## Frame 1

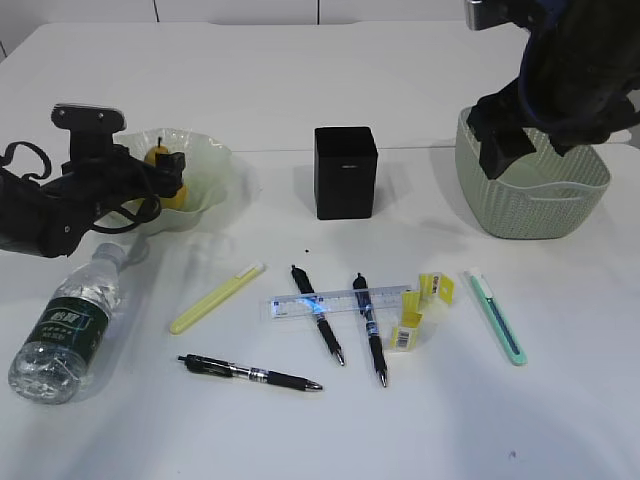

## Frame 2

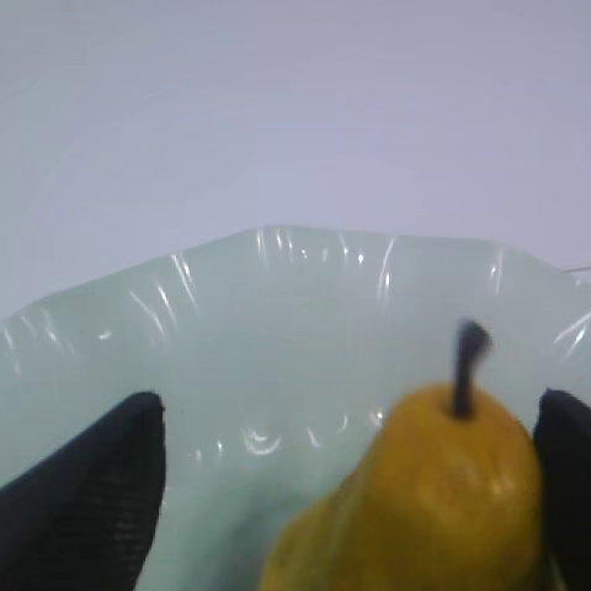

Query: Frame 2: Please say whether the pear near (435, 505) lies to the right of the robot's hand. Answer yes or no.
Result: Yes.
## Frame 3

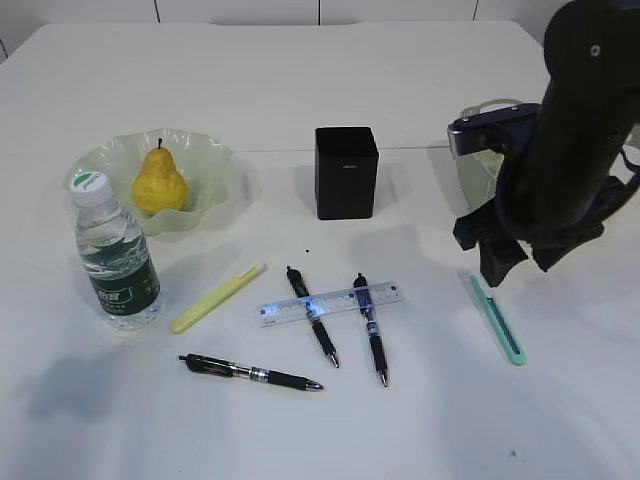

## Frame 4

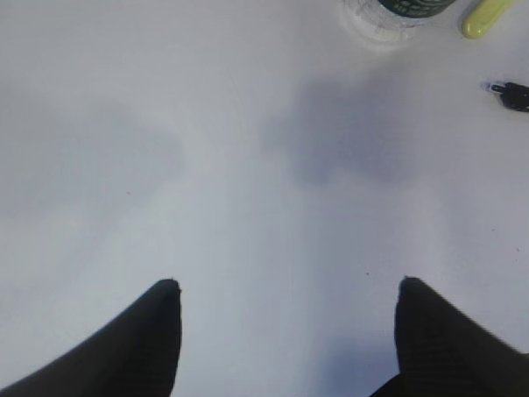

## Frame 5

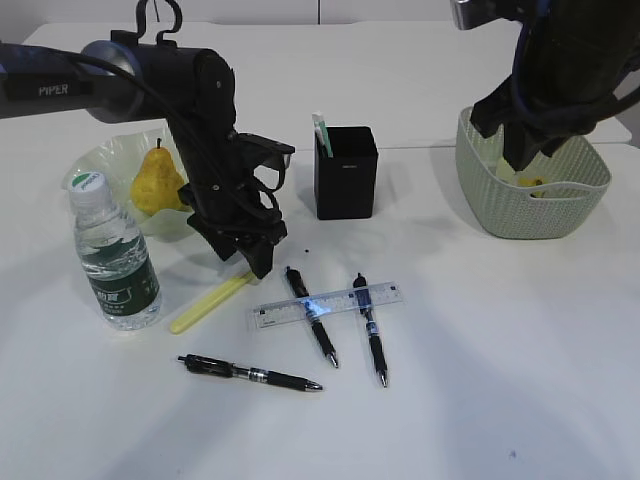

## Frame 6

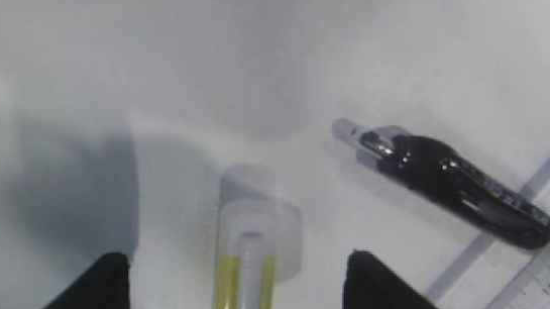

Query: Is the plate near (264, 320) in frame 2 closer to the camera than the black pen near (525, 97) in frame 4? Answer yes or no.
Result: Yes.
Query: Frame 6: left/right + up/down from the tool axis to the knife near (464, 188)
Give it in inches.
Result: Right: 2.3in, up: 0.8in.
